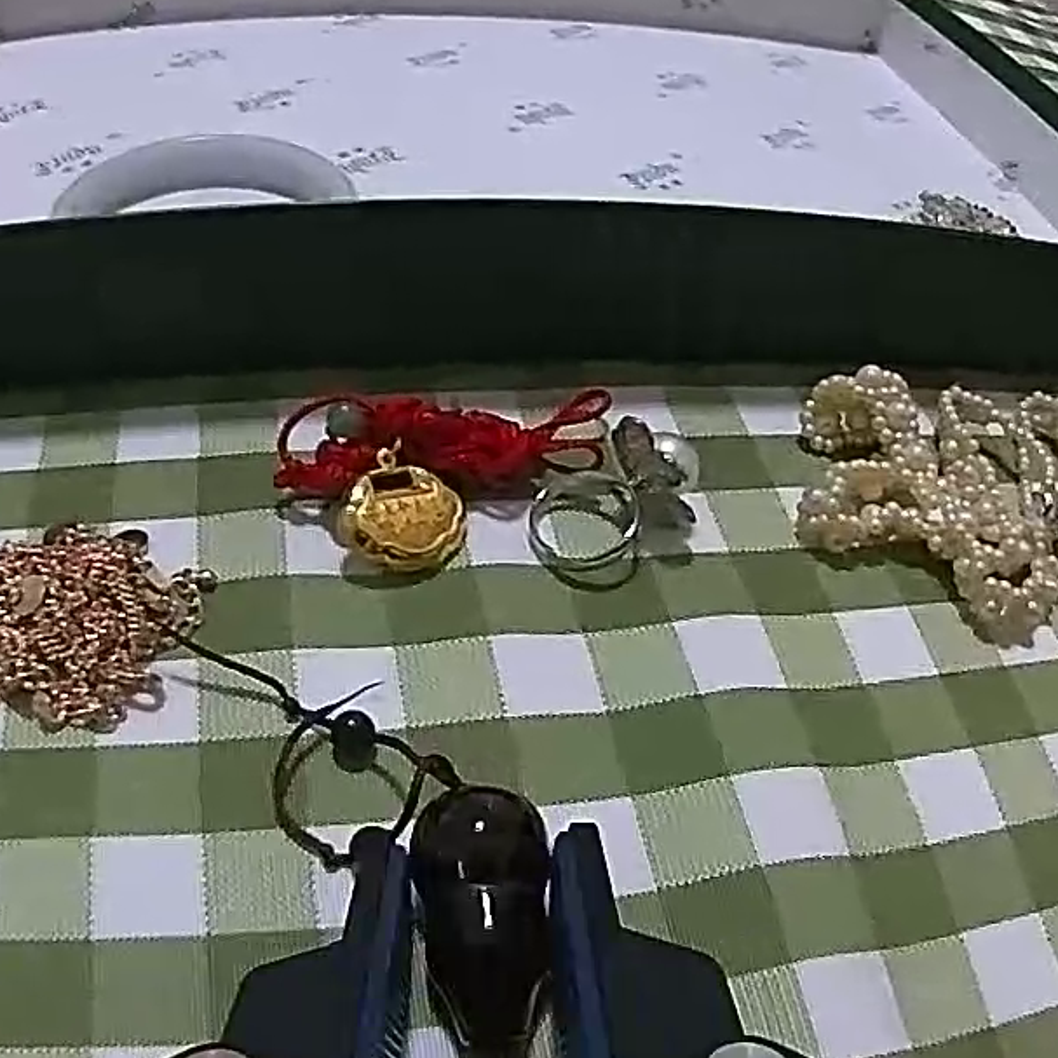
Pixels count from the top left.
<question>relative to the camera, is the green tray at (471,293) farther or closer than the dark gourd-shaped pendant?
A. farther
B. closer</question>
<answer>A</answer>
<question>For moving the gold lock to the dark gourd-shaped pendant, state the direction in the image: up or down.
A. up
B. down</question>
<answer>B</answer>
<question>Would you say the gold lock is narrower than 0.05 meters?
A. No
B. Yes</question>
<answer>B</answer>
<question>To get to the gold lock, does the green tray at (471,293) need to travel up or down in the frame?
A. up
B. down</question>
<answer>B</answer>
